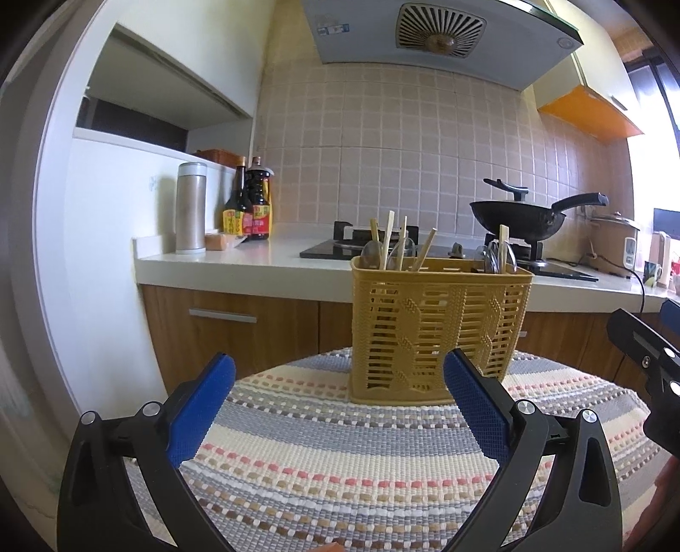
- the yellow slatted utensil basket @ column 437, row 331 depth value (mm): 227
- the surface at column 448, row 316 z-depth (mm): 221
- z offset the surface at column 494, row 256 from the round striped mat @ column 340, row 450 (mm): 71
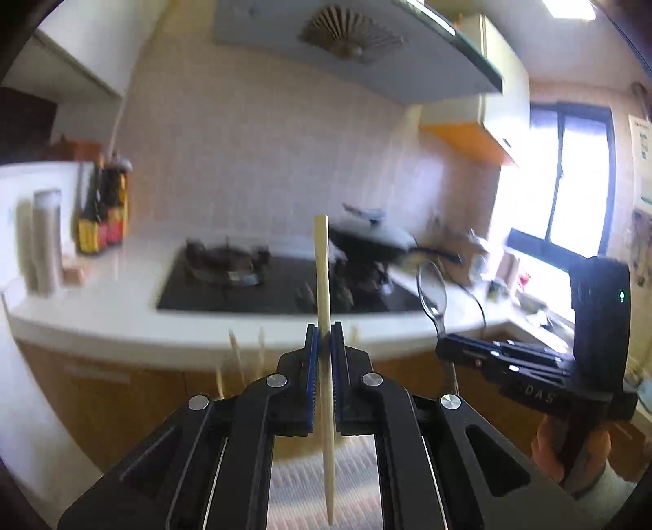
- the surface at column 262, row 157 depth value (mm): 820
- the surface at column 474, row 166 z-depth (mm): 1238
- z offset the surface at column 166, row 149 from the surface at column 408, row 325 (mm): 104
